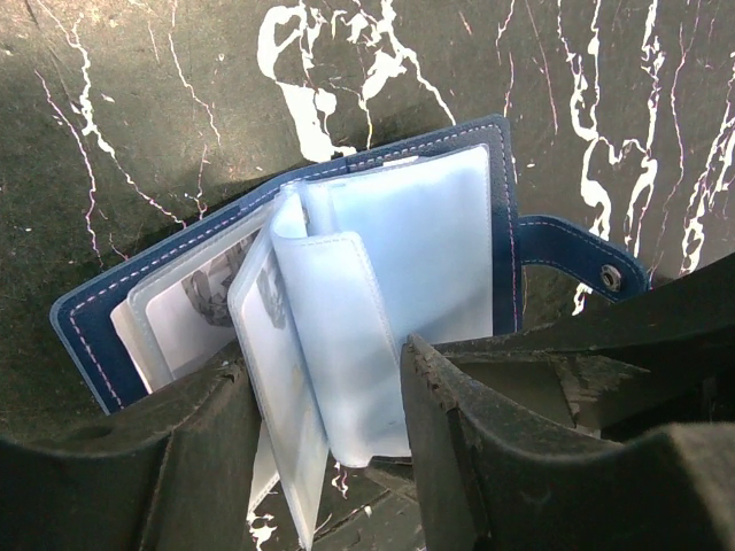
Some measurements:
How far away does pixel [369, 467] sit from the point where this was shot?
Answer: ~162 mm
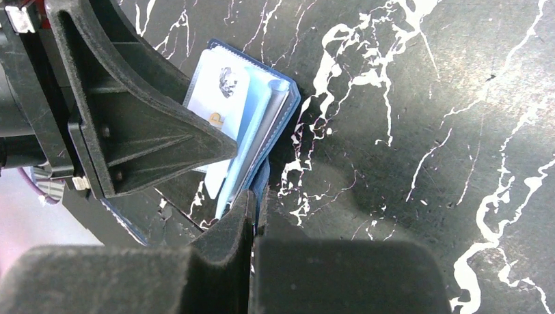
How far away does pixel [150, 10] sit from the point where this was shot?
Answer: ~290 mm
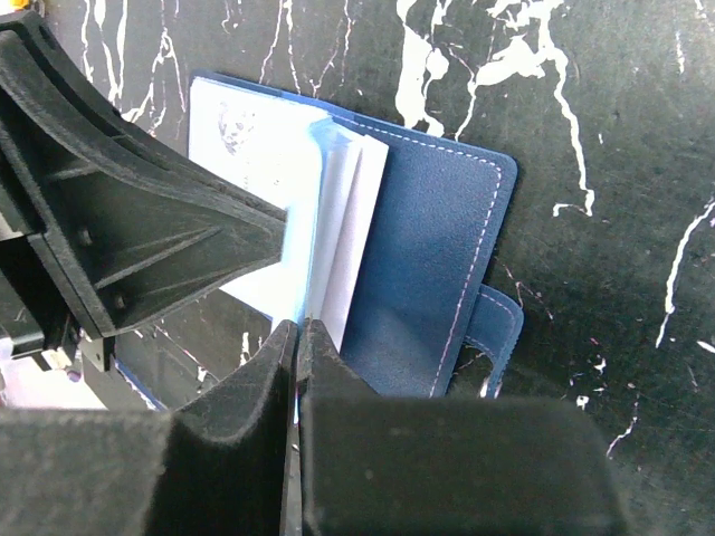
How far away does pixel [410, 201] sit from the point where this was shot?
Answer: ~163 mm
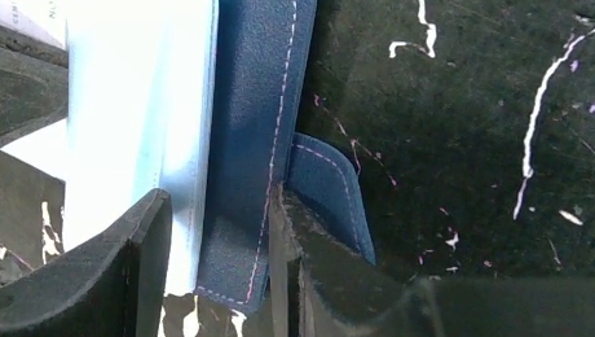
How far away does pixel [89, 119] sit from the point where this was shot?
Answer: ~160 mm
